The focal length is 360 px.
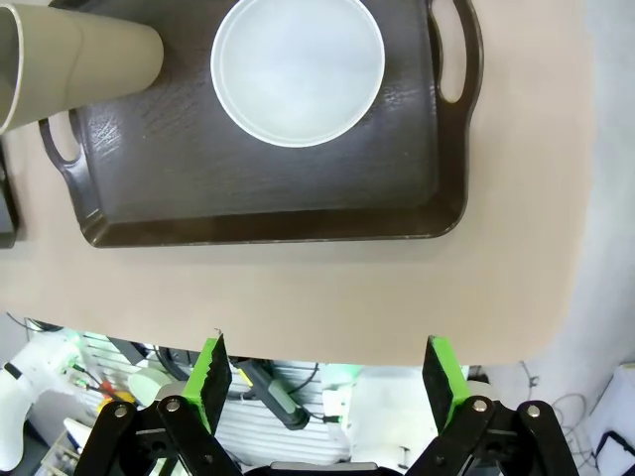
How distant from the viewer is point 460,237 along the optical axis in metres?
0.298

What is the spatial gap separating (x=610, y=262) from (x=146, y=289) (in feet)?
5.203

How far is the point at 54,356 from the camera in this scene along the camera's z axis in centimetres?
66.7

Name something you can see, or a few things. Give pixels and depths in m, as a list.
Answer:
- whitish bowl (299,69): 0.250 m

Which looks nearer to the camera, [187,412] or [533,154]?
[187,412]

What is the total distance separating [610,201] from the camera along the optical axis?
41.32 inches

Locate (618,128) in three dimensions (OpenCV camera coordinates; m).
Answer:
(1.082, -0.424, 0.932)

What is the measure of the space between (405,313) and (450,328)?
0.051 m

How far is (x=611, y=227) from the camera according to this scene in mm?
1086

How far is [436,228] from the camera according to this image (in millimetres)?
272

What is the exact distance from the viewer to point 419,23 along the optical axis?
0.746 ft

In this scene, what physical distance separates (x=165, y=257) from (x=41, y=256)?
0.252m

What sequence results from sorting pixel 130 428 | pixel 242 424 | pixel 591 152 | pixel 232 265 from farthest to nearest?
pixel 242 424
pixel 232 265
pixel 591 152
pixel 130 428

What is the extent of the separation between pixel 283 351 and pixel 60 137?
1.194ft

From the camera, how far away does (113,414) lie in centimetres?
8.6

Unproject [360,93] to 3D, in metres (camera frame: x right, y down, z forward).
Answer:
(0.031, -0.112, 0.251)

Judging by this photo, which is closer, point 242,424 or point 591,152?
point 591,152

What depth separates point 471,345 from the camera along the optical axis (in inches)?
13.53
